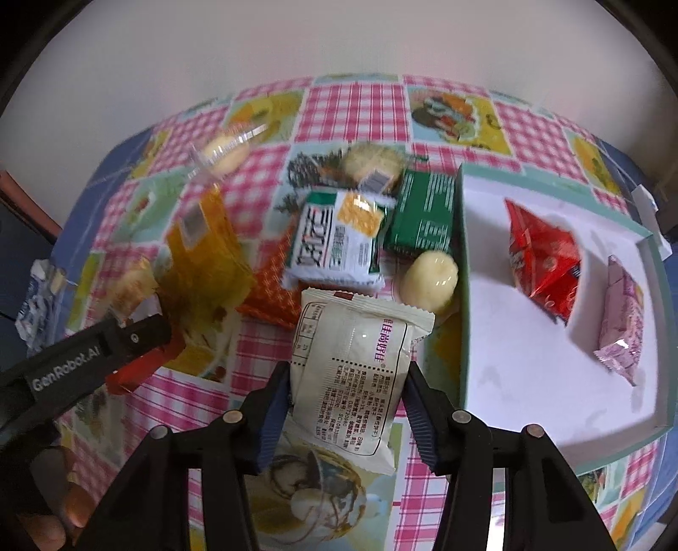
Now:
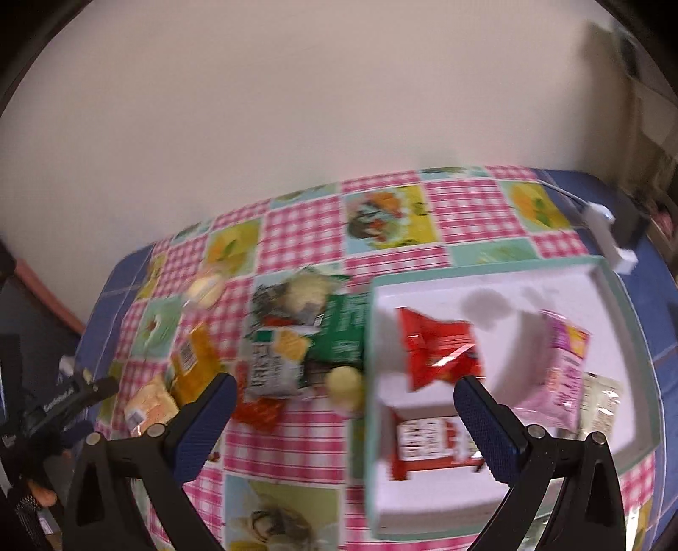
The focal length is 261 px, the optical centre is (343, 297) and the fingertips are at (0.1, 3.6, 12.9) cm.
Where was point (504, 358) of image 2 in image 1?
[578, 292]
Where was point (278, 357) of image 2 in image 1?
[341, 228]
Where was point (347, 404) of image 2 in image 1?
[435, 302]
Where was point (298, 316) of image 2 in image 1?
[363, 185]
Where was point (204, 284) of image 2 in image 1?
[224, 144]
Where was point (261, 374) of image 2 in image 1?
[313, 249]
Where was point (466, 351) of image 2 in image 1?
[575, 264]
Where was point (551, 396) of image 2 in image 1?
[628, 343]
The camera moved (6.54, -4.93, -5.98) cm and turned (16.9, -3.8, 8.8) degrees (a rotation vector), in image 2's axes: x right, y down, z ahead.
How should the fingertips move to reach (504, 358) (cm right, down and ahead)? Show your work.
In image 1: (578, 292)
Lens distortion: too large to triangulate
Depth: about 20.2 cm
Right of the camera: about 14.7 cm
Down from the camera: about 5.6 cm
From the fingertips = (right, down, depth) - fingertips = (14.7, 5.6, 20.2) - (0.1, 3.6, 12.9) = (14.6, 2.0, 7.3) cm
Between the fingers? no
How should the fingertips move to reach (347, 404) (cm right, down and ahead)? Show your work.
In image 1: (435, 302)
Lens distortion: small
Without the rotation = (435, 302) rotated by (-16.9, 3.8, -8.8) degrees = (465, 366)
Parallax in x = 465 - 347 = 118 px
Pixels from centre = 465 - 343 = 122 px
Depth = (focal length * move right - pixels from centre * move ahead) / parallax = (261 * 6.54 - 122 * (-5.98)) / 118 = (1706.94 - (-729.56)) / 118 = 2436.5 / 118 = 20.6 cm
Right of the camera: about 0.3 cm
Down from the camera: about 9.1 cm
From the fingertips = (right, down, depth) - fingertips = (0.3, 9.1, 20.6) - (0.1, 3.6, 12.9) = (0.2, 5.5, 7.7) cm
Between the fingers? no
